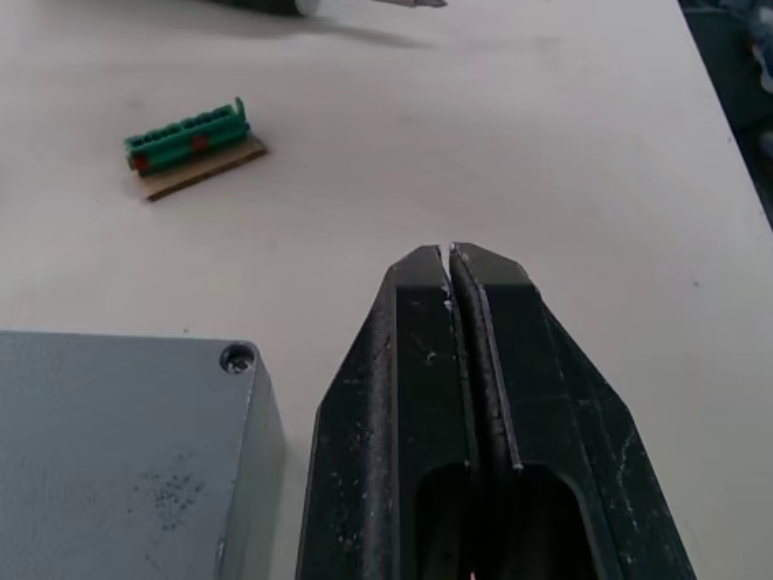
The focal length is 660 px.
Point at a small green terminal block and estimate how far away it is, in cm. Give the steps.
Pixel: (179, 141)
Endpoints: (127, 160), (245, 117)
Span in the image = sqrt((245 - 127)**2 + (160 - 117)**2) = 126 px
True span ~ 4.8 cm
Depth = focal length * true span / span in the image = 660 * 4.8 / 126 = 25.1 cm
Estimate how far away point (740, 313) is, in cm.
22.5
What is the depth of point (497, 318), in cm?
7.2
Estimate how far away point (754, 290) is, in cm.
23.2
